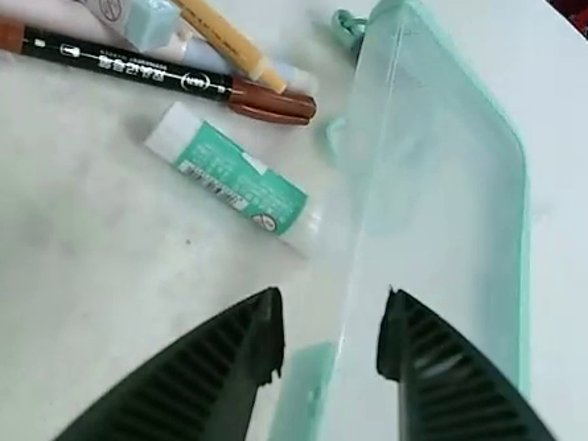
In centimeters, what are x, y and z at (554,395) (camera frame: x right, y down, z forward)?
(12.3, 8.3, 28.0)

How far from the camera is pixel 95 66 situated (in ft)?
0.654

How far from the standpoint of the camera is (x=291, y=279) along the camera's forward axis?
0.224 meters

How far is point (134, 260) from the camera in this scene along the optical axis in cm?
19.4

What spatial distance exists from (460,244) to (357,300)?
69 millimetres

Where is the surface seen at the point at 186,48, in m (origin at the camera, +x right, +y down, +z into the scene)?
(-0.038, -0.062, 0.214)

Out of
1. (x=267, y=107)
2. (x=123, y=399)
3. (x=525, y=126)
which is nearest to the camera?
(x=123, y=399)

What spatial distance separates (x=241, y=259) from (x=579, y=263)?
0.702 feet

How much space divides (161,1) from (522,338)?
209 millimetres

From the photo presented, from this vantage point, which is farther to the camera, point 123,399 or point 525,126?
point 525,126

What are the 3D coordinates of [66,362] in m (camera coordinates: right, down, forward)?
(-0.065, 0.041, 0.174)

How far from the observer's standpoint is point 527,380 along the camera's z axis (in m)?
0.272

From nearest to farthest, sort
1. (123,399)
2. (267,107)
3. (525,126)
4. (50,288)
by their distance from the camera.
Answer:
(123,399) < (50,288) < (267,107) < (525,126)

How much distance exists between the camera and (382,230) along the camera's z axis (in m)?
0.253

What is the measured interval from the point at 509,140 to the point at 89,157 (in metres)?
0.228

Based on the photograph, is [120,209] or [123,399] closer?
[123,399]

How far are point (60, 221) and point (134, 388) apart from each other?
0.102 m

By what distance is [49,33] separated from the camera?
19.2 cm

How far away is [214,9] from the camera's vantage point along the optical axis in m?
0.229

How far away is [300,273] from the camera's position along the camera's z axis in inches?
8.94

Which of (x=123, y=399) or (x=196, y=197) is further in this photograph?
(x=196, y=197)

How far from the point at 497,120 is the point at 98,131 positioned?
218 mm

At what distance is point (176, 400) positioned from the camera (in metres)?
0.098
